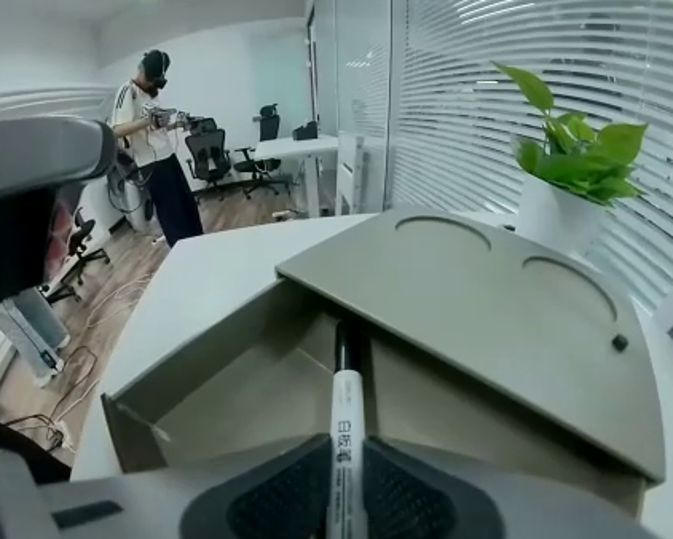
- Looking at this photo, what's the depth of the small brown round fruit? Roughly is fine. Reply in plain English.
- I can't answer that: there isn't a small brown round fruit in the photo.
- The spot at pixel (361, 330) — depth? Roughly is fine. Reply in plain English.
- Roughly 6 inches from the viewpoint.
- Do you think the spot at pixel (230, 424) or the spot at pixel (351, 126) is closer to the camera? Reply in plain English.
- That's the spot at pixel (230, 424).
- What's the distance from my viewpoint to the marker pen? Roughly is fine. Reply in plain English.
- About 4 inches from the camera.
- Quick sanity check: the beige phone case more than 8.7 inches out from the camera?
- I can't tell, because I don't see any beige phone case.
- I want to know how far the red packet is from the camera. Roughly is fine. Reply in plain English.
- I don't see the red packet anywhere in the frame.
- Estimate the distance from the camera to the box at (227, 388). Roughly is fine. Reply in plain English.
- That's 5 inches.
